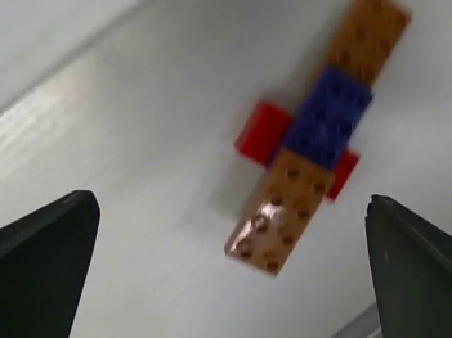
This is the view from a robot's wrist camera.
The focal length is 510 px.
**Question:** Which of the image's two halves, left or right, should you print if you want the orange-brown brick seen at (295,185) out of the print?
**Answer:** Left

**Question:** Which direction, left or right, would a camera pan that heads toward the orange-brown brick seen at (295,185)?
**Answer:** Right

